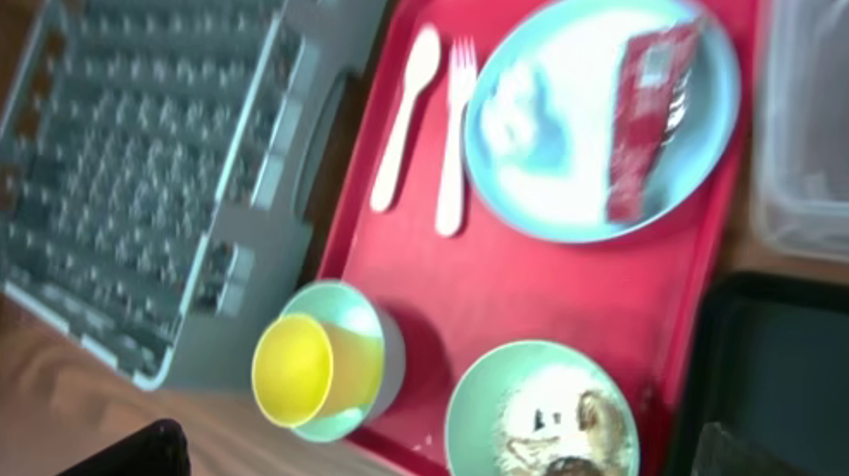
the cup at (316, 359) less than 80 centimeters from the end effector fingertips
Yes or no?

yes

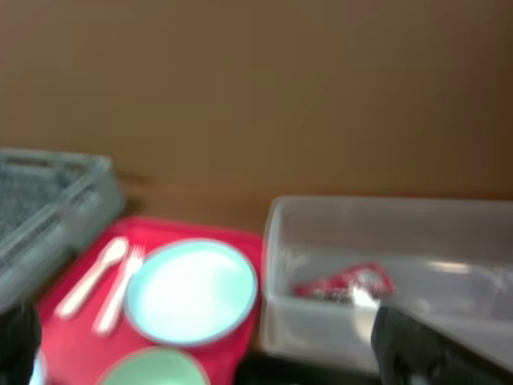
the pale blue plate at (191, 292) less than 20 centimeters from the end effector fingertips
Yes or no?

no

